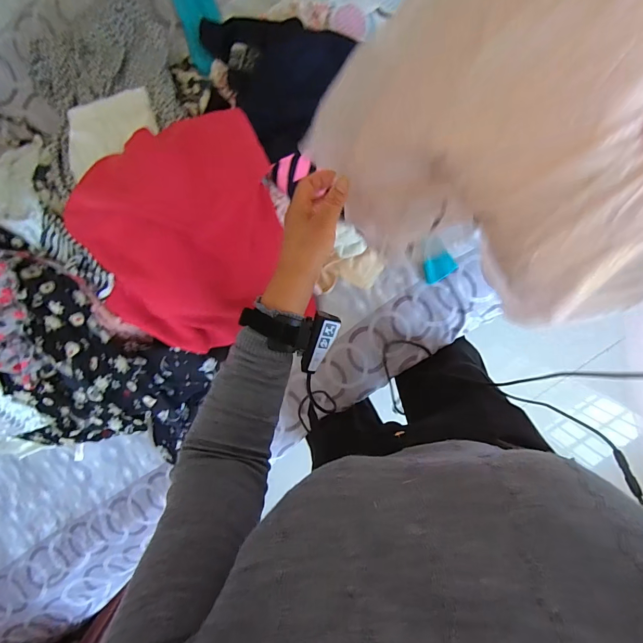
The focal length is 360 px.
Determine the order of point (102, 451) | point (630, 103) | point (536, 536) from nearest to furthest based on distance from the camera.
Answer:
point (536, 536)
point (630, 103)
point (102, 451)

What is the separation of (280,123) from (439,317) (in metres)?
0.50

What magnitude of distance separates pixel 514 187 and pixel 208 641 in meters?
0.32

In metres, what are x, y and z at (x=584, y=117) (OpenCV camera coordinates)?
(0.161, -0.125, 0.222)

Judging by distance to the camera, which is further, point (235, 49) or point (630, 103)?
point (235, 49)

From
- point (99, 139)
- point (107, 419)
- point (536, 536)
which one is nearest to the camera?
point (536, 536)

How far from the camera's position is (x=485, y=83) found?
24.5 centimetres

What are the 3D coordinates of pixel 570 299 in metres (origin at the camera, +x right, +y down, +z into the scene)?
(0.195, -0.017, 0.284)

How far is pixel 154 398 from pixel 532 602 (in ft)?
2.23

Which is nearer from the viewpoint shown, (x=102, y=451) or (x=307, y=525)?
(x=307, y=525)

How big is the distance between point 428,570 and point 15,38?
1.10 meters

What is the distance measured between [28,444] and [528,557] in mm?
1023

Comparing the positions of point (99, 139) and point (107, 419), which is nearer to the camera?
point (99, 139)

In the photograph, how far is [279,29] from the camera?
0.67 meters

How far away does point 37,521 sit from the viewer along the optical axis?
861 mm

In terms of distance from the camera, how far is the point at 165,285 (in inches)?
25.08

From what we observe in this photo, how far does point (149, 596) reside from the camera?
22.8cm

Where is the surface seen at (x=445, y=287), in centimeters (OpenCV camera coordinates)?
(25.9, -7.0, 76.0)

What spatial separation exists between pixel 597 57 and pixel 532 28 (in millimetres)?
43

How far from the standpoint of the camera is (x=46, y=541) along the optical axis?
86.8 cm

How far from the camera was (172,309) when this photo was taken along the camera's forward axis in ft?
2.15

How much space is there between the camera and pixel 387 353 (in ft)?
2.56

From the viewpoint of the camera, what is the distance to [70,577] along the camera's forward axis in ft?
2.92
